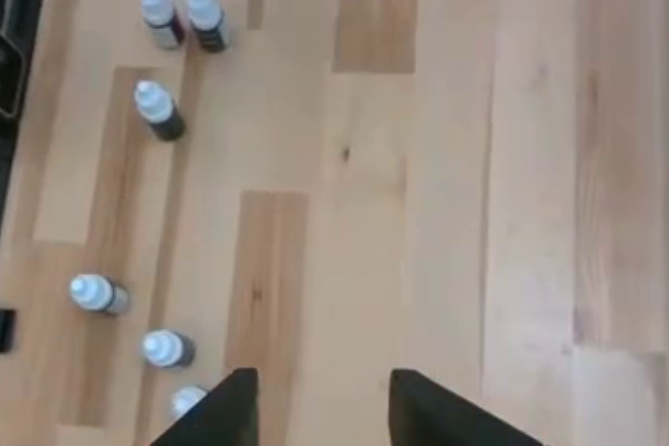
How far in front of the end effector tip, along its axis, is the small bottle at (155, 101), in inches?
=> 9.5 in
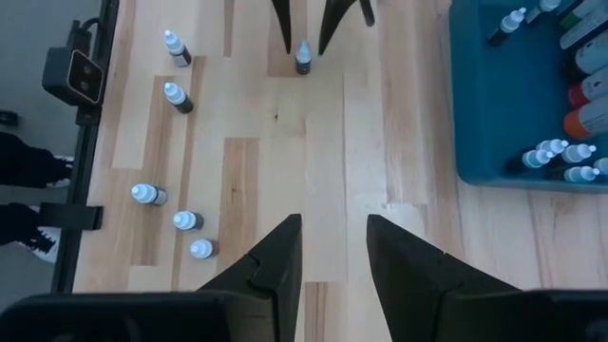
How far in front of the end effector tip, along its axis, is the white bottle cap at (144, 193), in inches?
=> 6.6 in
